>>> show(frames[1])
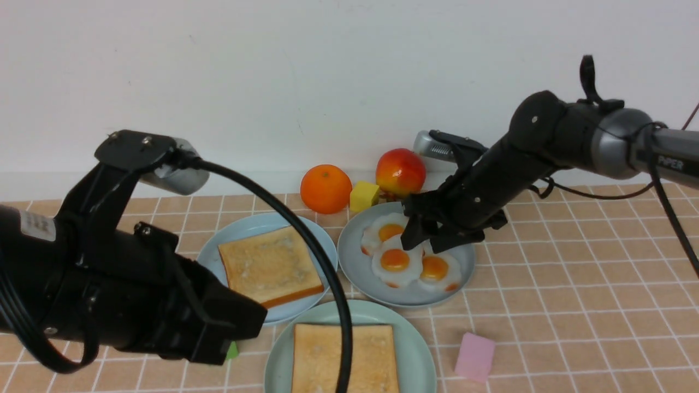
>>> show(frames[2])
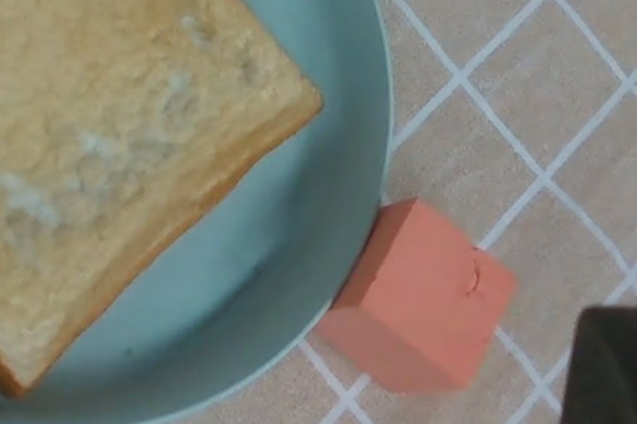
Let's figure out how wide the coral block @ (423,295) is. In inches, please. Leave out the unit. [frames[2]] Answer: 1.6
